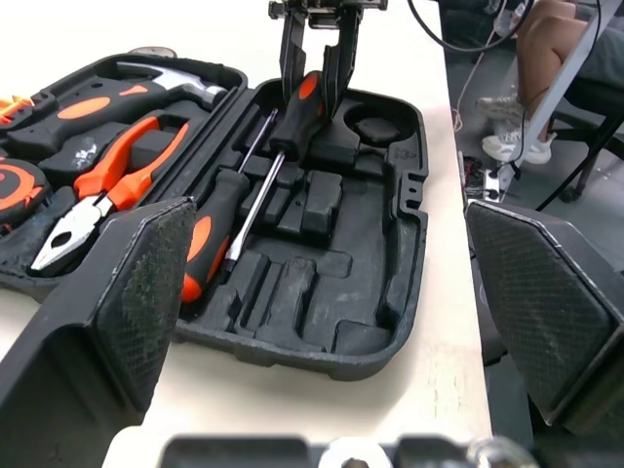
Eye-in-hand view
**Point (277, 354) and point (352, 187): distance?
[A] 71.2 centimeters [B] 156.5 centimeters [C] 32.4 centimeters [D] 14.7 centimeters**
[D]

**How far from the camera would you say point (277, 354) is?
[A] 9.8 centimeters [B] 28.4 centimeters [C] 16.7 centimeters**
[C]

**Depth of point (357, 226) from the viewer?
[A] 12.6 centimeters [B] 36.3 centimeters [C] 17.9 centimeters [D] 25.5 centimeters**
[D]

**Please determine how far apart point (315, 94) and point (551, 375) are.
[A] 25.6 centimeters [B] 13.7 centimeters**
[A]

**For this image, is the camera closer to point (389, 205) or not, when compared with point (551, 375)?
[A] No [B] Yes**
[A]

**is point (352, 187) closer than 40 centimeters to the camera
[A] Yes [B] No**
[A]

